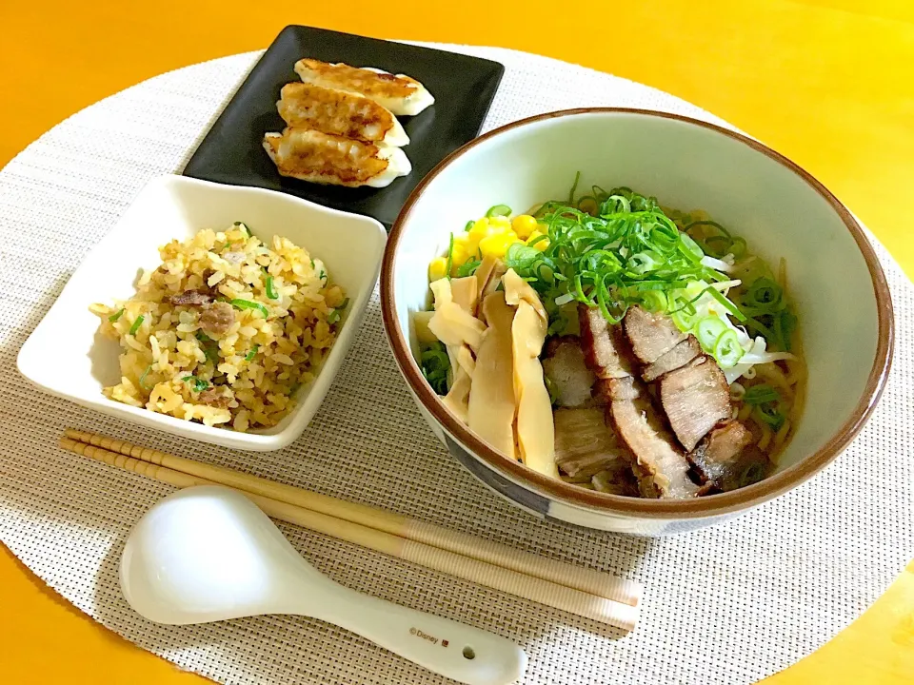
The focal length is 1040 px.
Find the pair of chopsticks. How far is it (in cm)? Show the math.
Pixel: (393, 534)
Endpoints: (60, 439), (636, 610)
Apparent span = √((636 - 60)² + (610 - 439)²) = 601 px
Physical span ≈ 21.2 cm
Depth = focal length · physical span / apparent span = 1040 · 21.2 / 601 = 36.7 cm
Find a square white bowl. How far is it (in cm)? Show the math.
Pixel: (142, 247)
Endpoints: (16, 362), (382, 230)
Apparent span = √((382 - 16)² + (362 - 230)²) = 389 px
Physical span ≈ 16.0 cm
Depth = focal length · physical span / apparent span = 1040 · 16.0 / 389 = 42.8 cm
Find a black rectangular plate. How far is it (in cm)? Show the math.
Pixel: (327, 46)
Endpoints: (201, 143), (495, 88)
Apparent span = √((495 - 201)² + (143 - 88)²) = 299 px
Physical span ≈ 15.0 cm
Depth = focal length · physical span / apparent span = 1040 · 15.0 / 299 = 52.2 cm
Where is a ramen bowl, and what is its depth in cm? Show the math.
Pixel: (685, 185)
Endpoints: (400, 215), (891, 344)
Apparent span = √((891 - 400)² + (344 - 215)²) = 508 px
Physical span ≈ 18.8 cm
Depth = focal length · physical span / apparent span = 1040 · 18.8 / 508 = 38.5 cm
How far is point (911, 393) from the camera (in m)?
0.410
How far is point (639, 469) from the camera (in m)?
0.337
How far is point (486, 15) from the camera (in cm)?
59.0
